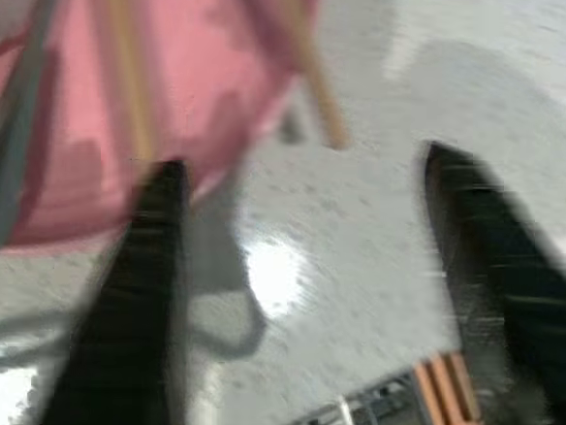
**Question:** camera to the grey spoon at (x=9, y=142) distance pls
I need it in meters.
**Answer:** About 0.194 meters.

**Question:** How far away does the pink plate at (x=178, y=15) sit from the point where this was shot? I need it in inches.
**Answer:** Roughly 8.4 inches from the viewpoint.

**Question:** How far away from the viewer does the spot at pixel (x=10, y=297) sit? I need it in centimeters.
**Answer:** It's 20.8 centimeters away.

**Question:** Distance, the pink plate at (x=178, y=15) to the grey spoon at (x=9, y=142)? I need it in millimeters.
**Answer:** ~71 millimeters

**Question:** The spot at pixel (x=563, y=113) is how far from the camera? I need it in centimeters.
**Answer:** The depth is 24.3 centimeters.

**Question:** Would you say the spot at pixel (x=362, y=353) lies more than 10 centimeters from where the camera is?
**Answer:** yes

